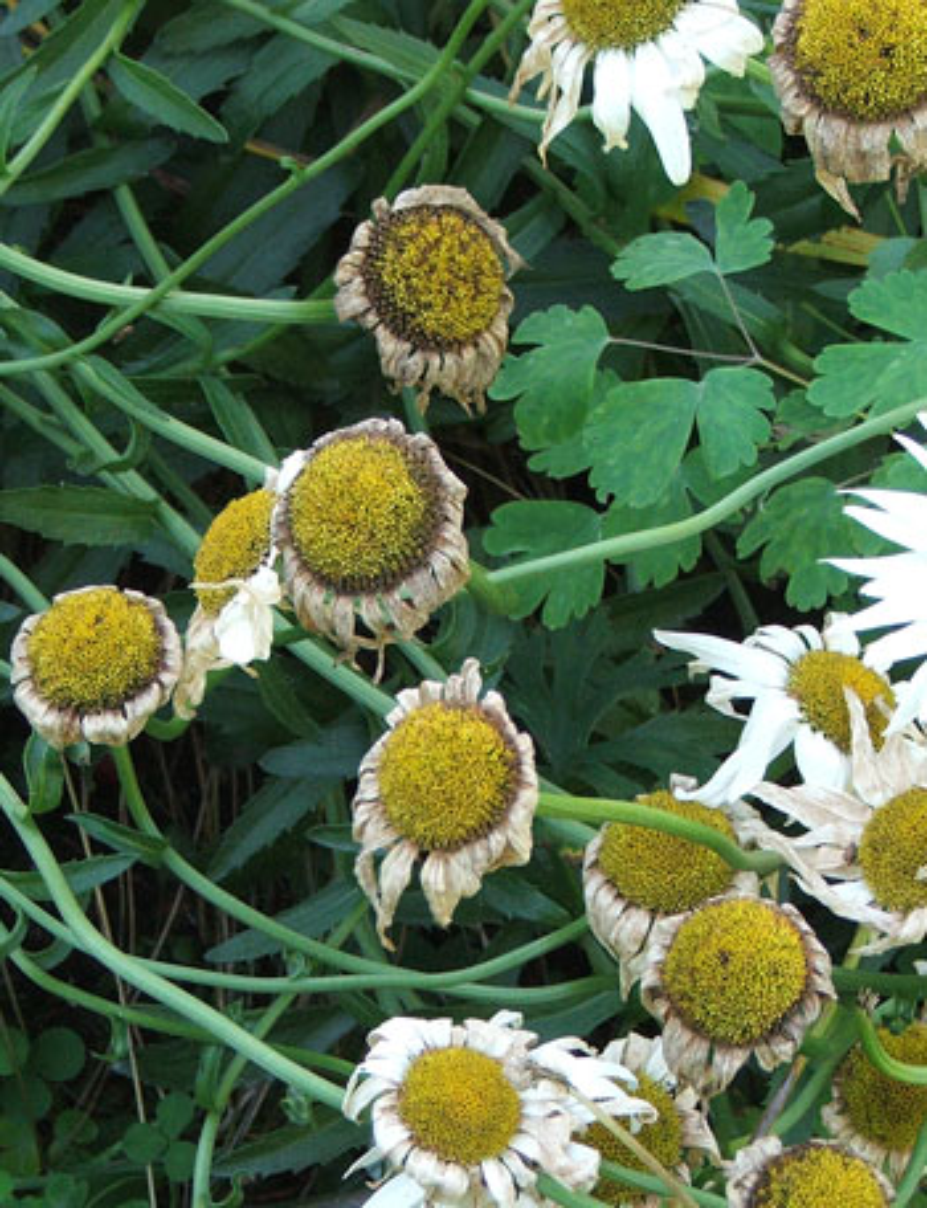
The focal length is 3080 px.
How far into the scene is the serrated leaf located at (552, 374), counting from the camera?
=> I'd estimate 61.6 centimetres.
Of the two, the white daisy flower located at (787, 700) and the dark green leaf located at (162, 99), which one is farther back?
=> The dark green leaf is more distant.
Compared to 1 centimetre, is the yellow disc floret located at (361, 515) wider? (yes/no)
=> Yes.
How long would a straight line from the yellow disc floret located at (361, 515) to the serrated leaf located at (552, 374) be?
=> approx 11.3 centimetres
